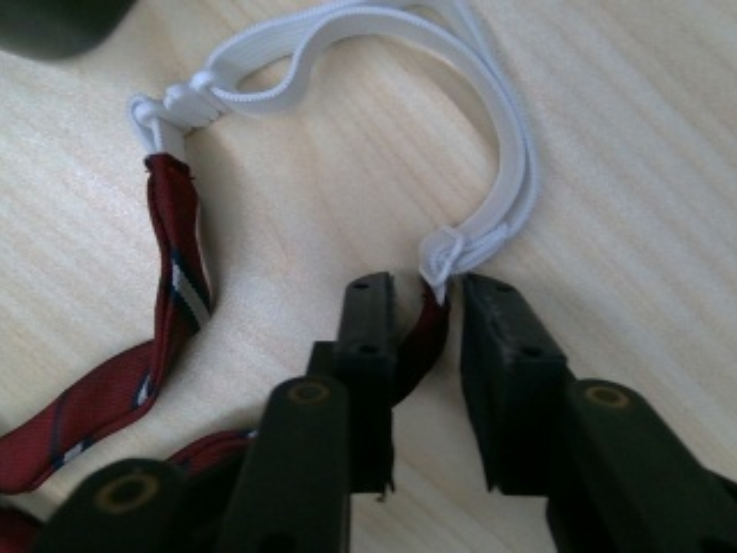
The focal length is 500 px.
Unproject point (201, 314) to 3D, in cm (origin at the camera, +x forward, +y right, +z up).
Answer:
(11.2, -3.7, -0.8)

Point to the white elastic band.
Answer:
(510, 146)

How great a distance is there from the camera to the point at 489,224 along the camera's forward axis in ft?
0.336

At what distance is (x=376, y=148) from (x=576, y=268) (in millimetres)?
51

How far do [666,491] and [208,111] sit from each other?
0.103 m

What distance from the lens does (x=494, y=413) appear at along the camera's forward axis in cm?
7.3

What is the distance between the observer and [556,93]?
0.103 metres

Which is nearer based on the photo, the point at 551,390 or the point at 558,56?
the point at 551,390

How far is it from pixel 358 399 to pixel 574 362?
6.3 cm

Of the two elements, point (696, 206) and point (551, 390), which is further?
point (696, 206)

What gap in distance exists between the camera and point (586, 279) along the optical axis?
0.356ft

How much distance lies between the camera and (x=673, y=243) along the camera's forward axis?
4.18 inches

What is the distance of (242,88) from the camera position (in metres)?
0.106

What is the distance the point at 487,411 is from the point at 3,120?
11.6cm

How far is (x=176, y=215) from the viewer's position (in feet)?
0.338

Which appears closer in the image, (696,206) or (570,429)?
(570,429)

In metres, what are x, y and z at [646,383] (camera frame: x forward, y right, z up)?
(0.112, 0.063, -0.024)

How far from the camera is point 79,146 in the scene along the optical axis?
0.359 feet
